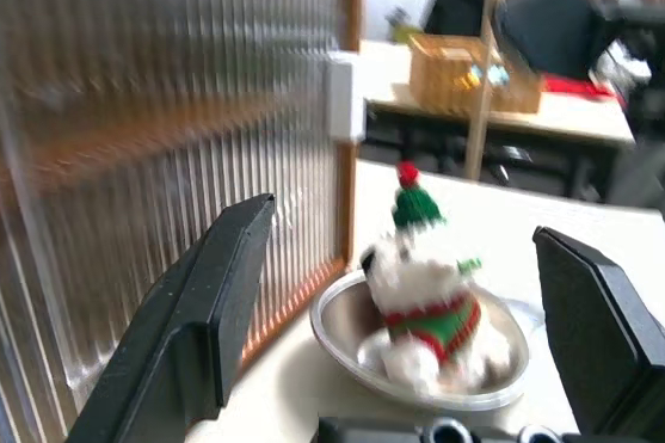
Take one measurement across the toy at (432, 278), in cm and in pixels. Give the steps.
Actual size ≈ 6.9 cm
Opposite edges: (374, 299), (478, 263)
Size in pixels = √((478 - 374)² + (299 - 263)²) = 110 px
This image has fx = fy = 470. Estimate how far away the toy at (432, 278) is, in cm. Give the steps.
Distance = focal length × actual size / size in pixels = 470 × 6.9 / 110 = 29.5 cm
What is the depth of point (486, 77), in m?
0.918
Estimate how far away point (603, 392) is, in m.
0.078
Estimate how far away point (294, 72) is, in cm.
29.7
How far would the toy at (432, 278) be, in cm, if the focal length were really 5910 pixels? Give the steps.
Distance = focal length × actual size / size in pixels = 5910 × 6.9 / 110 = 370.7 cm
